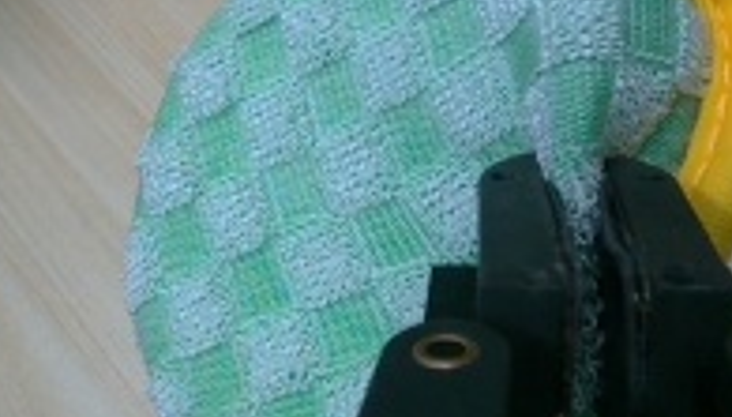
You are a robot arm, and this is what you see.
depth at pixel x=5, y=313 (m): 0.270
camera range to pixel x=677, y=129 (m): 0.114
the round pot holder at pixel x=399, y=174 range from camera (m): 0.123
viewer distance to pixel x=482, y=249 (m): 0.082
pixel x=35, y=309 depth estimate (m): 0.267
pixel x=339, y=114 distance from lens (m): 0.135
